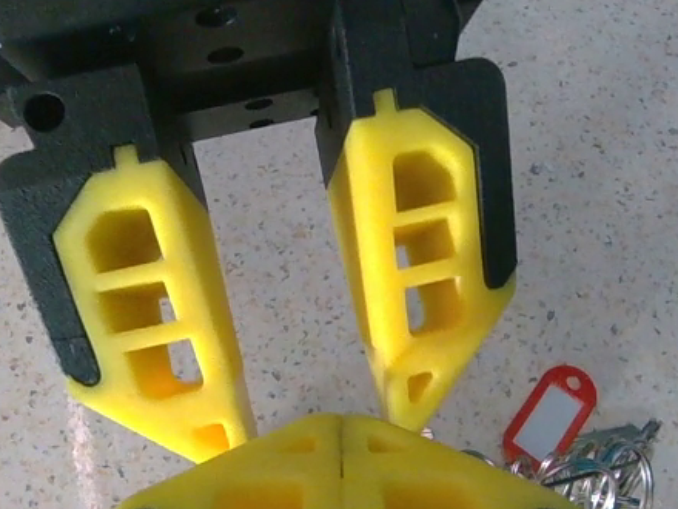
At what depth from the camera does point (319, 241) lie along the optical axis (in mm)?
278

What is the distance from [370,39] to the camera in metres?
0.094

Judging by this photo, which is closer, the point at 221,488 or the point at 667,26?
the point at 221,488

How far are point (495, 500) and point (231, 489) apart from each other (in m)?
0.030

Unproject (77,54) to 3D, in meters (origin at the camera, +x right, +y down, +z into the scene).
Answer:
(-0.041, -0.032, 0.093)

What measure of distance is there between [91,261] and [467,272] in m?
0.062

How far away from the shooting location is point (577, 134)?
294mm

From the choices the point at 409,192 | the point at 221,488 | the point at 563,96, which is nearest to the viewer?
the point at 221,488

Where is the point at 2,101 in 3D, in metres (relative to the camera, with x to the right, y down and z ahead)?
(-0.064, -0.029, 0.111)

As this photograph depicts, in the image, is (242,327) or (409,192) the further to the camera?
(242,327)

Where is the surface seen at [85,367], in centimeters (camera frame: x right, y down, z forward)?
(-4.1, 1.8, 9.9)

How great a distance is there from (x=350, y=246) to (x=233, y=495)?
5.6 centimetres

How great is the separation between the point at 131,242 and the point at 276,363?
16.1cm

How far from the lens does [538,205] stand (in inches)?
11.05

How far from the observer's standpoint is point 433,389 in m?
0.111

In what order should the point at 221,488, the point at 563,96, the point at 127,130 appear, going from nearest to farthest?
the point at 221,488 → the point at 127,130 → the point at 563,96

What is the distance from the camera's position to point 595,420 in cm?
24.3

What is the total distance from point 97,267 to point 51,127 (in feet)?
0.077

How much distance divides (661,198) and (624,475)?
0.126 meters

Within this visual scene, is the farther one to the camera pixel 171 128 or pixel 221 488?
pixel 171 128

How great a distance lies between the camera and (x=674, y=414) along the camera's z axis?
0.243 meters

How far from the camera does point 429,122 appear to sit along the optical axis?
98mm

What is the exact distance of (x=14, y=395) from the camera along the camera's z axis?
0.257 m
